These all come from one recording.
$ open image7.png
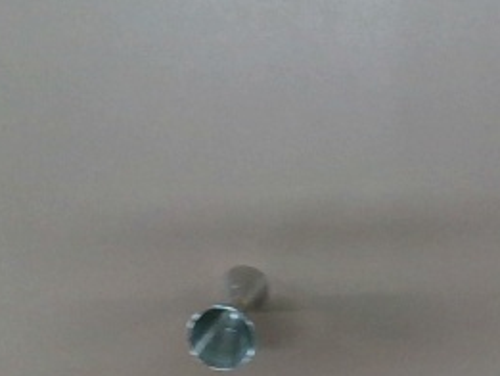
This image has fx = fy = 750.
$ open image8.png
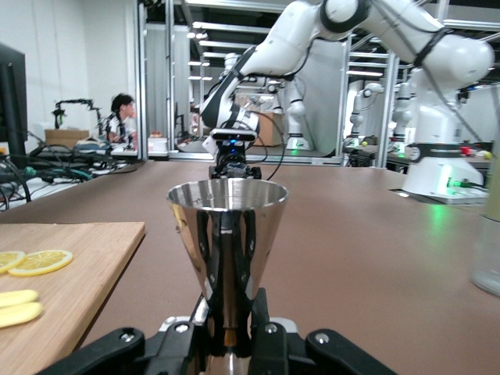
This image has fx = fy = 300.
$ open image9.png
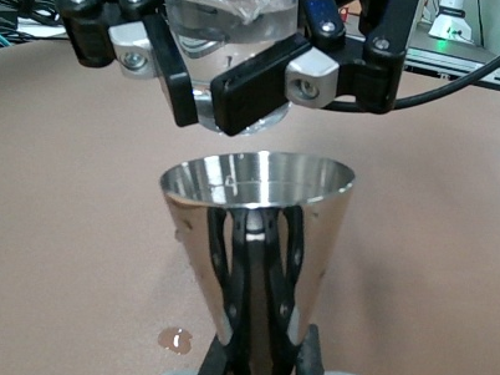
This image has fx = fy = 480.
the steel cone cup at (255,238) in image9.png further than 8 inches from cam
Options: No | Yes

No

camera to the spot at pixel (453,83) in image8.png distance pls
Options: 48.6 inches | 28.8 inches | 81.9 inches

28.8 inches

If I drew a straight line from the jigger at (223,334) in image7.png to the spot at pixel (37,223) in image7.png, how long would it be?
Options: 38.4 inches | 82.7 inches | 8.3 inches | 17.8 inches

8.3 inches

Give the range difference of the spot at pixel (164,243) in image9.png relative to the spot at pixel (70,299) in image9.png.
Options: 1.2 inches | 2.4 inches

2.4 inches

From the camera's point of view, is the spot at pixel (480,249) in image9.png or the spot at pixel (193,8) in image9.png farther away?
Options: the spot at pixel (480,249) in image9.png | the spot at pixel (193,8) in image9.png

the spot at pixel (480,249) in image9.png

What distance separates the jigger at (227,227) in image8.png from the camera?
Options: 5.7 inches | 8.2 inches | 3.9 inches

3.9 inches

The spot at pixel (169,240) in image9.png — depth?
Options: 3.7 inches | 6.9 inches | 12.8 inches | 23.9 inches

12.8 inches

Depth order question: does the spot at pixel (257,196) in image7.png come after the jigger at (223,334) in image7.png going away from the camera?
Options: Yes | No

Yes

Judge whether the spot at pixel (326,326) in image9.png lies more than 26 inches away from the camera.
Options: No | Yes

No

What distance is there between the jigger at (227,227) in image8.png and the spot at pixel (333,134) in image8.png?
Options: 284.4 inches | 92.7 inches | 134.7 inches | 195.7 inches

92.7 inches

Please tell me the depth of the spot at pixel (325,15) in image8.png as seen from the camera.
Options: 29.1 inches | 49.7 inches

29.1 inches

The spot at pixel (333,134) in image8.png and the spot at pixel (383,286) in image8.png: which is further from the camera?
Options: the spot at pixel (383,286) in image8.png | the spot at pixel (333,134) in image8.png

the spot at pixel (333,134) in image8.png

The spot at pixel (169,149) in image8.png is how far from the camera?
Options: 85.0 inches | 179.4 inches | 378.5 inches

85.0 inches

